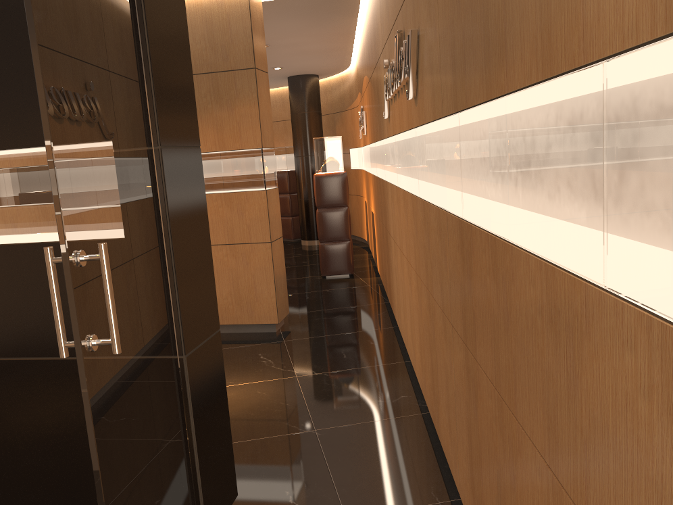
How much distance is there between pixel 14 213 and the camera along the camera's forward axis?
2579 millimetres

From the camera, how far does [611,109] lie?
1.01 meters

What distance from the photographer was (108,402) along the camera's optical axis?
70.2 inches

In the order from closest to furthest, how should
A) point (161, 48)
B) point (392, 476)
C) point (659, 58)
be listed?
point (659, 58) → point (161, 48) → point (392, 476)

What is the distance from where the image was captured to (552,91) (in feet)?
4.19

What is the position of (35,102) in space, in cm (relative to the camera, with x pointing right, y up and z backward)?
(-124, 62, -247)

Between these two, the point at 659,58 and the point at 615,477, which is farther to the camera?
the point at 615,477

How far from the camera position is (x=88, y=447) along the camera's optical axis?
8.88ft

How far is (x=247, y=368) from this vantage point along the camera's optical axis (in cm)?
510

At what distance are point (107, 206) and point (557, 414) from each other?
1.43 meters

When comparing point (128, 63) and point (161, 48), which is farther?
point (161, 48)

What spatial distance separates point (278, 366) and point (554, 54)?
4.20 m

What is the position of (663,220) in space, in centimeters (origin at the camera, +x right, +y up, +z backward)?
(48, 5, -87)

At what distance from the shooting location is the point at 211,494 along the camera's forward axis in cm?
275

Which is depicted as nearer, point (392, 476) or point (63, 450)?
point (63, 450)

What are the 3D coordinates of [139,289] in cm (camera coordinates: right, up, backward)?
(-70, -13, -212)

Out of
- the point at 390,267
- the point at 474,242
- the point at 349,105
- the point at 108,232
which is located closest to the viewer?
the point at 108,232

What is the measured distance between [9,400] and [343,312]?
13.9 feet

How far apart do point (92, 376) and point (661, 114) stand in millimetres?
1523

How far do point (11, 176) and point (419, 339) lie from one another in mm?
2596

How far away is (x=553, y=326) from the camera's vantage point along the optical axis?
1.36m

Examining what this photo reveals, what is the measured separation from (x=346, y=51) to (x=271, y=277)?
15.7 feet

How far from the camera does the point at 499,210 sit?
178 centimetres
